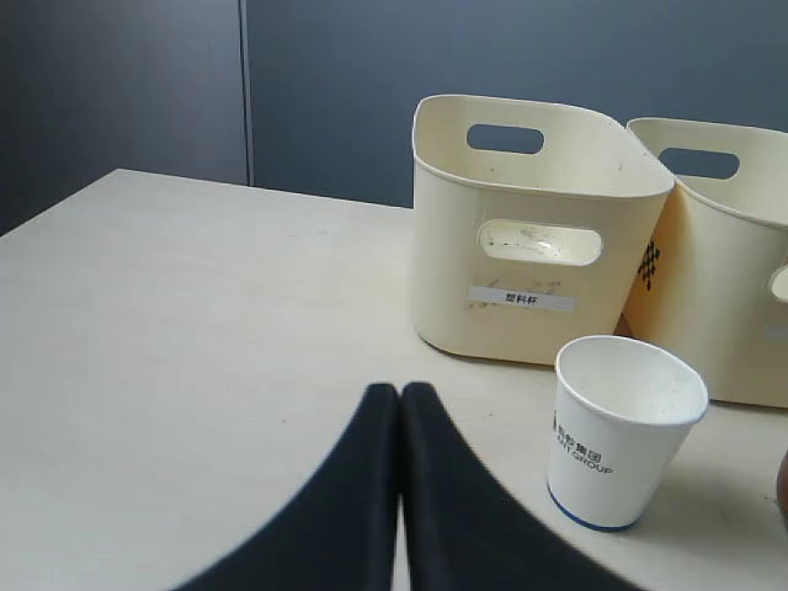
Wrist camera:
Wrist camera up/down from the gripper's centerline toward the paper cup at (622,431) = down
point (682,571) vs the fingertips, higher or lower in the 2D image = lower
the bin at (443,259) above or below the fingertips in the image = above
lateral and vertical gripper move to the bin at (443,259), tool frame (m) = 0.04 to the right, 0.08 down
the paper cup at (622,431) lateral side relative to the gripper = right
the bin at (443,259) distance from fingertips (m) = 0.33
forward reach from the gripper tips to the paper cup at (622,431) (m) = 0.16
